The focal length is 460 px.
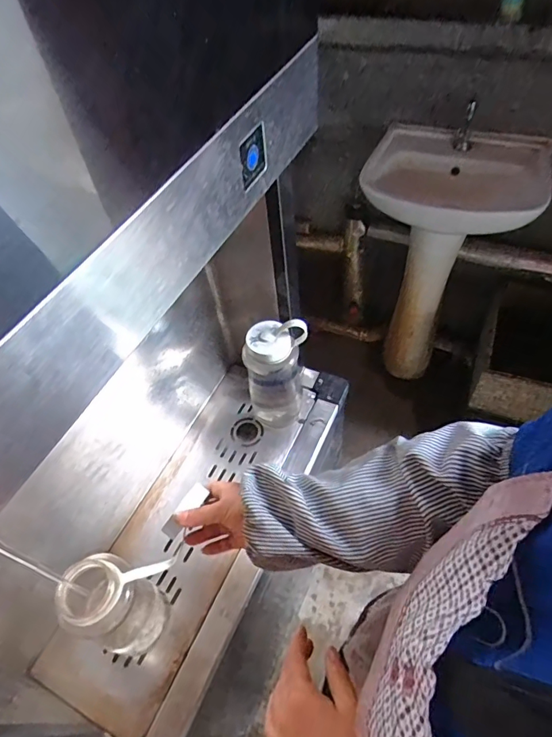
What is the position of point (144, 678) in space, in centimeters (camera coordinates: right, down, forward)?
(-17.3, 40.7, 60.1)

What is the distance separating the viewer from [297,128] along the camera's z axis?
441 mm

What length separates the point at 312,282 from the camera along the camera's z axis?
1.593 m

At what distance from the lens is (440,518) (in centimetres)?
39.2

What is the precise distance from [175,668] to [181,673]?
0.010m

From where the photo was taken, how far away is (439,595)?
289mm

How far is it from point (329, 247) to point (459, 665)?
1366 mm

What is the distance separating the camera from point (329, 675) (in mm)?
403

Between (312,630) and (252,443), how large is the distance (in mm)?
742

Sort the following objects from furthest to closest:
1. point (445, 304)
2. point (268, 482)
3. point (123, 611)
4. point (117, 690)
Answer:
point (445, 304) → point (117, 690) → point (123, 611) → point (268, 482)

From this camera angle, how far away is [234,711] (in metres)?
1.126

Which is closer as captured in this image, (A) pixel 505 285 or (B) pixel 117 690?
(B) pixel 117 690

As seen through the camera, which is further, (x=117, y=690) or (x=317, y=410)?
(x=317, y=410)

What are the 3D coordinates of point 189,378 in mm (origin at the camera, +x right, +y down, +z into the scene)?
(-155, 18, 817)

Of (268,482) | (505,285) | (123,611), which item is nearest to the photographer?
(268,482)

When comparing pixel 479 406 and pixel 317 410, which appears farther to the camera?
pixel 479 406

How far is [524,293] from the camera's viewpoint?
51.76 inches

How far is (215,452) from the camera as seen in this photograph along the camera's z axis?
0.773 m

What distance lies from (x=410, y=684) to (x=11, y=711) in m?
0.552

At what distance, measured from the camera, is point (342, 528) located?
422 mm

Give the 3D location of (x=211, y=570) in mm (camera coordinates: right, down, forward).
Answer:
(-92, 289, 653)

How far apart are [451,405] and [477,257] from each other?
492mm

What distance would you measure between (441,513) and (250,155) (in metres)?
0.343
